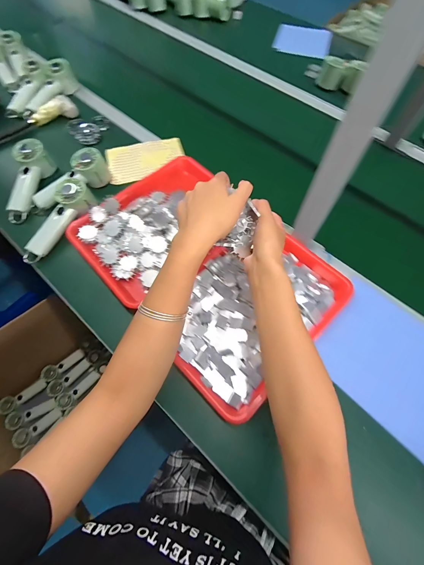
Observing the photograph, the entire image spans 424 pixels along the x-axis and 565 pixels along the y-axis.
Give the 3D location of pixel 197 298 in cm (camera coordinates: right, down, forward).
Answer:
(-2.7, 3.0, 49.6)

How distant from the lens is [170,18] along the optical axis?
3.339 ft

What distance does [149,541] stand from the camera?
24.6cm

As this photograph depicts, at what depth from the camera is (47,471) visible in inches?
9.62

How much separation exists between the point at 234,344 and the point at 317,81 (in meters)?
0.876

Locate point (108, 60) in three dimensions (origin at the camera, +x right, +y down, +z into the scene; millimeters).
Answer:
(-498, -1069, 1284)

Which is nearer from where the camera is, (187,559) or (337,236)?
(187,559)

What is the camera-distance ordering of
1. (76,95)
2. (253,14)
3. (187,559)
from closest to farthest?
1. (187,559)
2. (76,95)
3. (253,14)

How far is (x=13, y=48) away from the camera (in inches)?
30.39

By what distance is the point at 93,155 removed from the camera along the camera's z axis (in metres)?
0.603

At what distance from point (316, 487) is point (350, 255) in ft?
2.008

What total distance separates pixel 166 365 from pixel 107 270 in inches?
10.43

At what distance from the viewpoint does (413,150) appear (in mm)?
678

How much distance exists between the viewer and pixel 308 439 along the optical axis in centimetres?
27.0

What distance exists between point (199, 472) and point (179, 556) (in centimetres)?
25.8

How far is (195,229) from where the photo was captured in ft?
1.101

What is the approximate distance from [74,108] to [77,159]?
0.715 ft

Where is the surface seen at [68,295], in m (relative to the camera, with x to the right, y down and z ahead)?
(-0.320, 0.030, 0.593)

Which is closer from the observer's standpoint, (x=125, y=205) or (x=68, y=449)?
(x=68, y=449)

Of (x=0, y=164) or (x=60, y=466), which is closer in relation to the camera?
(x=60, y=466)

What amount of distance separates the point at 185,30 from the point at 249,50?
0.264 metres

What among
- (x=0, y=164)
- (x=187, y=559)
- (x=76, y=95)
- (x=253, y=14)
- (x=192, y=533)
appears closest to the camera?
(x=187, y=559)

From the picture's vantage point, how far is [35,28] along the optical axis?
4.110 feet
